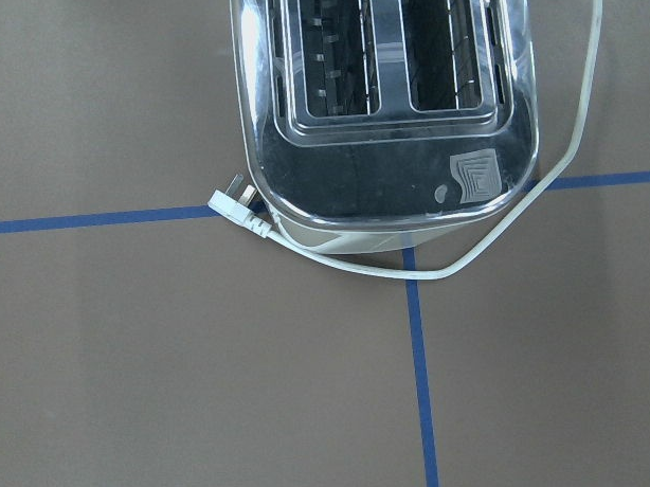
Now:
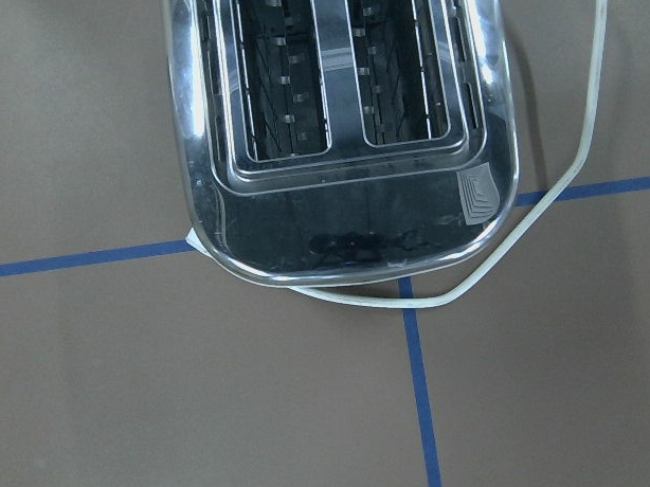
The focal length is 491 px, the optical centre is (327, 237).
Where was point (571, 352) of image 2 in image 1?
[554, 325]
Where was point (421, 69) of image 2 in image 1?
[452, 53]
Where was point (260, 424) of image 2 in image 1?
[269, 381]
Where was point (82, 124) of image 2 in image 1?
[108, 90]
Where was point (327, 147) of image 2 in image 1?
[376, 110]
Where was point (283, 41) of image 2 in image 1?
[319, 22]
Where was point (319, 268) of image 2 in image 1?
[365, 214]
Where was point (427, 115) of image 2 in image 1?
[455, 93]
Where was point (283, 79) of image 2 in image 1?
[318, 57]
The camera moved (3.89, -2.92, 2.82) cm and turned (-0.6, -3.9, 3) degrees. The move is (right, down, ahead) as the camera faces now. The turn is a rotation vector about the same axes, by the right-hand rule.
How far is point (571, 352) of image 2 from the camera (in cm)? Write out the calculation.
In image 1: (554, 325)
Lens distortion: small
With the camera's turn undone = (554, 325) rotated by (0.6, 3.9, -3) degrees = (600, 309)
Disparity in y = 309 - 352 = -43 px
Pixels from centre = 309 - 237 = 72 px
Depth = (focal length * move down - pixels from centre * move ahead) / disparity = (491 * (-2.92) - 72 * 2.82) / (-43) = (-1433.72 - 203.04) / (-43) = -1636.76 / (-43) = 38.1 cm
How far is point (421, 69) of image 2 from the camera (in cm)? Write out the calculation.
In image 1: (452, 53)
Lens distortion: small
With the camera's turn undone = (452, 53) rotated by (0.6, 3.9, -3) degrees = (479, 36)
Disparity in x = 479 - 421 = 58 px
Pixels from centre = 479 - 327 = 152 px
Depth = (focal length * move right - pixels from centre * move ahead) / disparity = (491 * 3.89 - 152 * 2.82) / 58 = (1909.99 - 428.64) / 58 = 1481.35 / 58 = 25.5 cm
